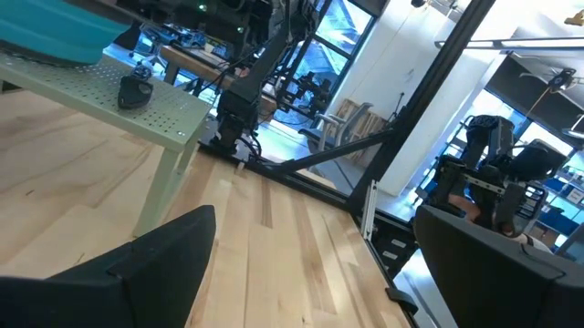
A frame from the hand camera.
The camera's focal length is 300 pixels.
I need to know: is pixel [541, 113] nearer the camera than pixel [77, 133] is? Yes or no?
No.
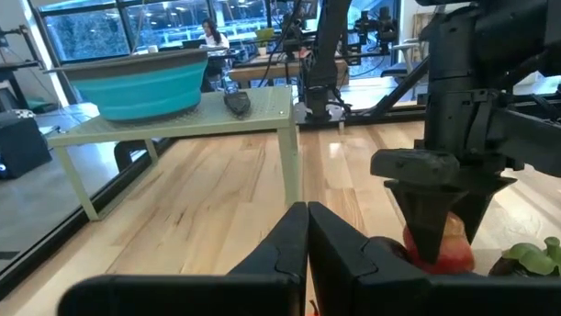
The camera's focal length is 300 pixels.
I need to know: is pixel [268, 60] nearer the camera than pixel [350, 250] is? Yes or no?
No.
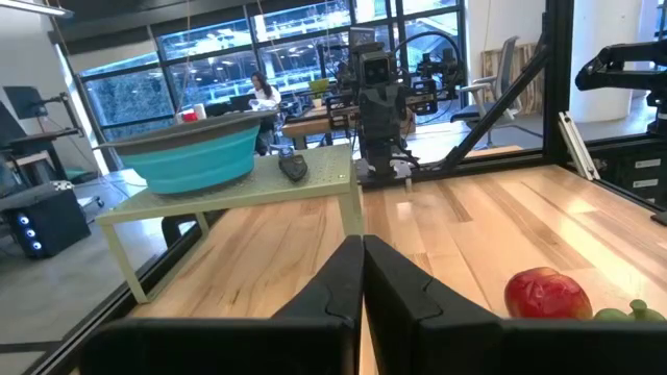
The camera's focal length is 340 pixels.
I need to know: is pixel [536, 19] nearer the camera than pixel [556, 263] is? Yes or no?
No.
